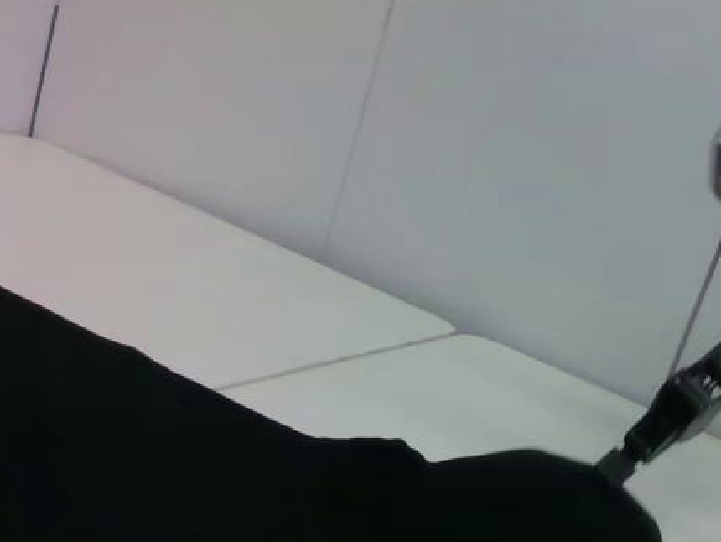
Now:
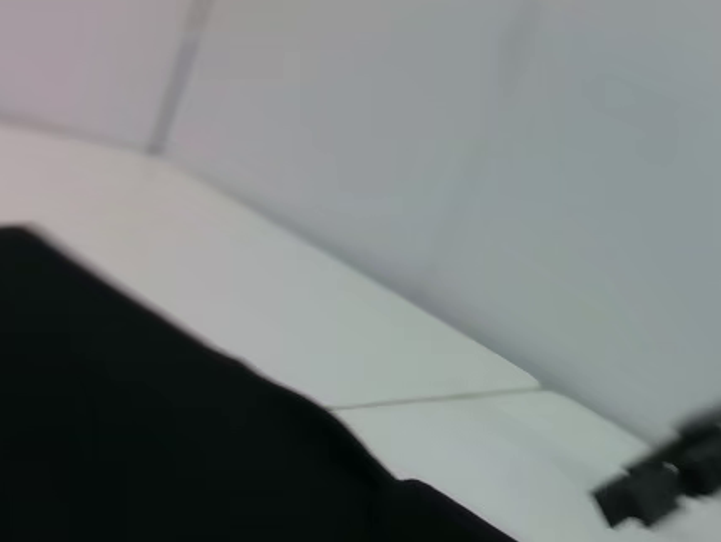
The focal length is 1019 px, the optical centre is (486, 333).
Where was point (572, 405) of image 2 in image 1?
[494, 346]
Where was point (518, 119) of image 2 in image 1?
[404, 60]
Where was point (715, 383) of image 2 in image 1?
[632, 307]
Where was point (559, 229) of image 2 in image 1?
[459, 168]
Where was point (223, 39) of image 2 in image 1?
[85, 7]
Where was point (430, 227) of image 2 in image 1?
[328, 181]
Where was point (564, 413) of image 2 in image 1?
[486, 356]
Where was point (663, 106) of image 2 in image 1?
[548, 30]
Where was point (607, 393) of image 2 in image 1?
[528, 330]
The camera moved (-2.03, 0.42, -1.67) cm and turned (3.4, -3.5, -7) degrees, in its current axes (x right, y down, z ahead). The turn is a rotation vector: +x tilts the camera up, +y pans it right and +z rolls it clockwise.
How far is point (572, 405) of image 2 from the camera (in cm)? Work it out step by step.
In image 1: (494, 346)
Lens distortion: small
Corrected for the turn = (494, 346) rotated by (-3.4, 3.5, 7) degrees = (551, 411)
Shift in x = 551 − 572 = -21 px
Pixels from centre = 551 − 486 = 65 px
Depth = (focal length × move right − pixels from centre × move ahead) ÷ shift = (1019 × (-2.03) − 65 × (-1.67)) ÷ (-21) = (-2068.57 − (-108.55)) ÷ (-21) = -1960.02 ÷ (-21) = 93.3 cm
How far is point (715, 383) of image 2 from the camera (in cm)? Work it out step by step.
In image 1: (632, 307)
Lens distortion: small
Corrected for the turn = (632, 307) rotated by (-3.4, 3.5, 7) degrees = (695, 389)
Shift in x = 695 − 715 = -20 px
Pixels from centre = 695 − 486 = 209 px
Depth = (focal length × move right − pixels from centre × move ahead) ÷ shift = (1019 × (-2.03) − 209 × (-1.67)) ÷ (-20) = (-2068.57 − (-349.03)) ÷ (-20) = -1719.54 ÷ (-20) = 86.0 cm
